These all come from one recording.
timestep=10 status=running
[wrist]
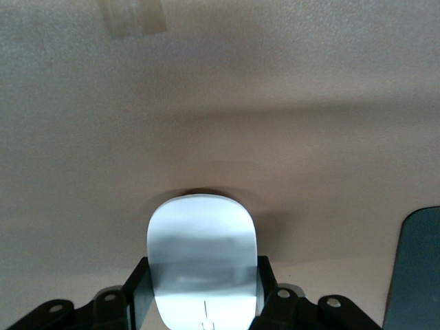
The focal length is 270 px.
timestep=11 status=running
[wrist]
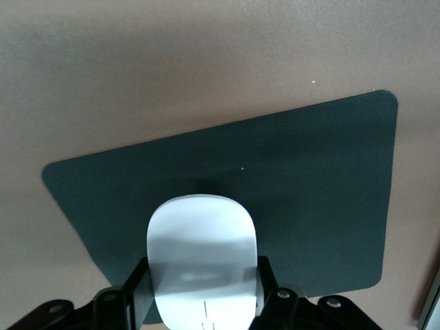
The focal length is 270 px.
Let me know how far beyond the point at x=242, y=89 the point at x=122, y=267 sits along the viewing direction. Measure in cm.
My estimate is 5.7 cm.

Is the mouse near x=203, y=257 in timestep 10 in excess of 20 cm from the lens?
no

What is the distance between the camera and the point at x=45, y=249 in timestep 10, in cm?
16.0 cm, roughly.

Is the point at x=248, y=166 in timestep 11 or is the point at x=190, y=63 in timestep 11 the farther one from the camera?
I think the point at x=248, y=166 in timestep 11.

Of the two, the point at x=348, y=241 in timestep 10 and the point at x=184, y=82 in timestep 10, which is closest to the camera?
Pretty sure it's the point at x=184, y=82 in timestep 10.

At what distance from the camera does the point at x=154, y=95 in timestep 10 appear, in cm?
Approximately 11.8 cm.

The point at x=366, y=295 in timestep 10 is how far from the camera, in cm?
18.0 cm from the camera.

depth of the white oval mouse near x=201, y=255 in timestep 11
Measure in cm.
Roughly 14.5 cm.

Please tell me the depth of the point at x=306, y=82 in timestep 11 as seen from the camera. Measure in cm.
Approximately 13.9 cm.

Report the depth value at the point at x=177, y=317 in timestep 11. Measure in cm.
The depth is 15.9 cm.

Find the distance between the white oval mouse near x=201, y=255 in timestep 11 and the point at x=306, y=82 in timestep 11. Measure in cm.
Roughly 10.8 cm in a straight line.

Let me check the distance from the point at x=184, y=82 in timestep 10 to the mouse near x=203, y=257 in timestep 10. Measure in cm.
approx 9.1 cm

